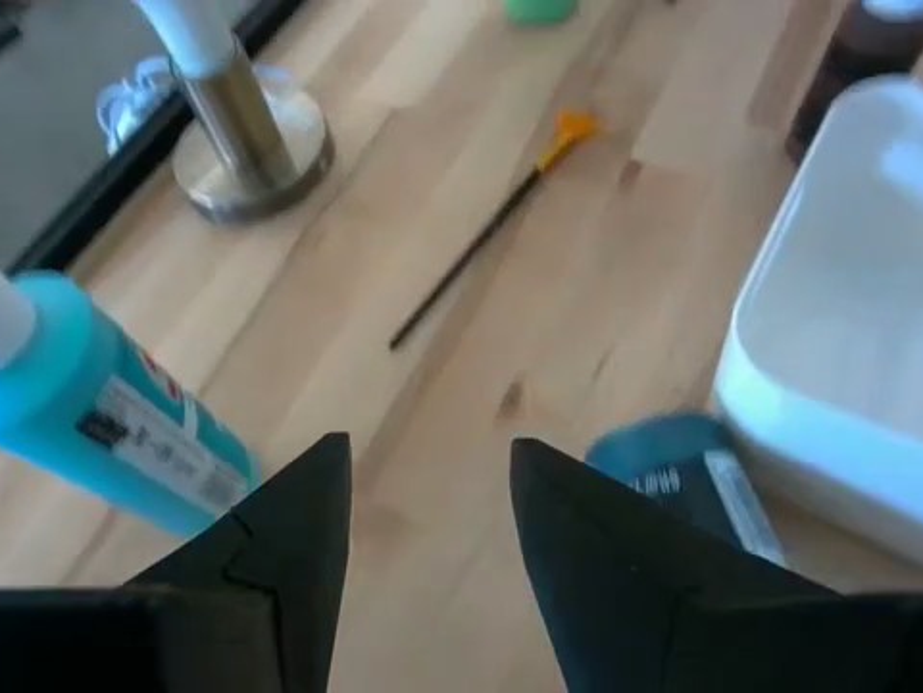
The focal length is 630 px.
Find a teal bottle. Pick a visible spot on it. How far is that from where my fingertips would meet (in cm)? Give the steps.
Where the fingertips would meet: at (432, 461), depth ≈ 11.0 cm
Teal bottle: at (72, 395), depth ≈ 16.7 cm
Forward = object depth - fingertip depth = 16.7 - 11.0 = 5.7 cm
Right of the fingertips ≈ -9.2 cm
Down from the fingertips ≈ -0.7 cm
Straight-line distance = √(forward² + right² + down²) = √(5.7² + (-9.2)² + (-0.7)²) = 10.8 cm
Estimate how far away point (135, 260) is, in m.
0.370
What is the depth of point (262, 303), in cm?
33.3
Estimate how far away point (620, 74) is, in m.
0.362
